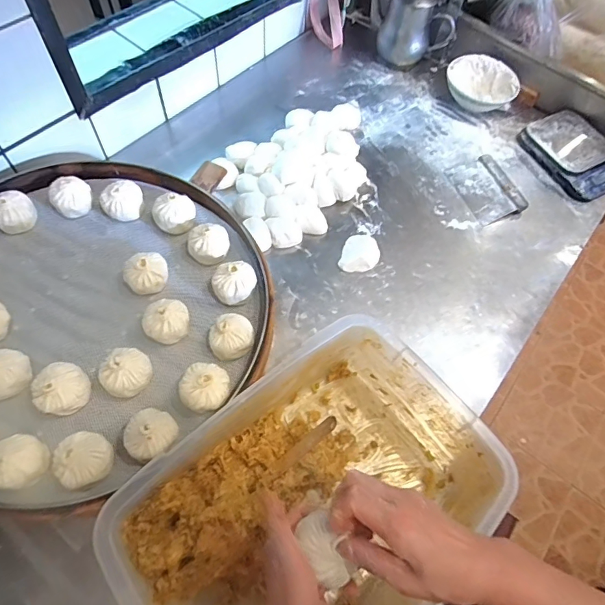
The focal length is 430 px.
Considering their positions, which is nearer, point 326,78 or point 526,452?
point 326,78

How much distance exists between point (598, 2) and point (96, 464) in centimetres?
140.7

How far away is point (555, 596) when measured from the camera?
328 mm

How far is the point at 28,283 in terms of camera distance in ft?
2.012

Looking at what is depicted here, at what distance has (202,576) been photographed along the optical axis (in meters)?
0.441

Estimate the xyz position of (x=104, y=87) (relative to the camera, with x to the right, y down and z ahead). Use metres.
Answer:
(-0.341, -0.370, 0.733)

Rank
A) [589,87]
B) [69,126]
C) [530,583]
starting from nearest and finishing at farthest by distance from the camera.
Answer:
[530,583], [69,126], [589,87]

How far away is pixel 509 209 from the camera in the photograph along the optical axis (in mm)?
829

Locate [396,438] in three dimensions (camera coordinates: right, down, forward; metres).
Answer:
(0.137, 0.197, 0.618)

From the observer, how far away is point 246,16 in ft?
2.895

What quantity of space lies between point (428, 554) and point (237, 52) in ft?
3.293

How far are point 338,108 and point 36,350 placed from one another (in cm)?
73.1

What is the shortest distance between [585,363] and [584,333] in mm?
133

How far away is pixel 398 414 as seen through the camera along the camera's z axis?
627 millimetres

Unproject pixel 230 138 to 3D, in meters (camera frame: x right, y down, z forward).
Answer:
(-0.152, -0.343, 0.892)

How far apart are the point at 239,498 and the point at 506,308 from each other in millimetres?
536

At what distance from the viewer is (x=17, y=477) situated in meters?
0.468

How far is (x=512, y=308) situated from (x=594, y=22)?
2.855 feet

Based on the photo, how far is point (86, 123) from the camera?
75.5 centimetres

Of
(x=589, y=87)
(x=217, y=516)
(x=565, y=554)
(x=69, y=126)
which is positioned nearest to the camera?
(x=217, y=516)

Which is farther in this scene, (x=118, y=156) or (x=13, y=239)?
(x=118, y=156)

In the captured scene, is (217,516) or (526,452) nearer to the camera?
(217,516)

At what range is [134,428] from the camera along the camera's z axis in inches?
19.29
